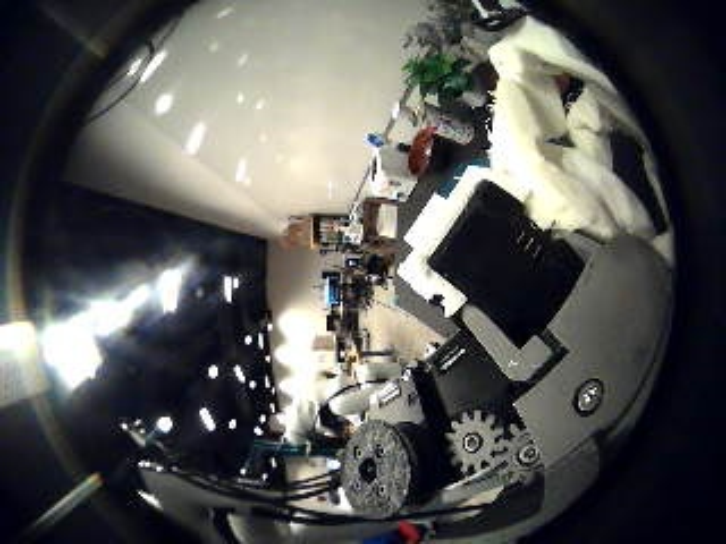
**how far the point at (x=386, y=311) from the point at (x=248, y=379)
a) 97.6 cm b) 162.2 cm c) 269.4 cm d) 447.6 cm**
d) 447.6 cm

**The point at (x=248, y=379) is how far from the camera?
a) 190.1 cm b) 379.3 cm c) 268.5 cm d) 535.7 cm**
b) 379.3 cm

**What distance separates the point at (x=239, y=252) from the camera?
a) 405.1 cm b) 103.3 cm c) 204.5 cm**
a) 405.1 cm

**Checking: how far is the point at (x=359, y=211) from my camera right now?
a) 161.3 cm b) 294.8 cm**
a) 161.3 cm

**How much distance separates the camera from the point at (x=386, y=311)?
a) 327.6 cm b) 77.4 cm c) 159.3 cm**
a) 327.6 cm

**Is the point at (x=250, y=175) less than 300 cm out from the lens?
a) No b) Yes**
b) Yes

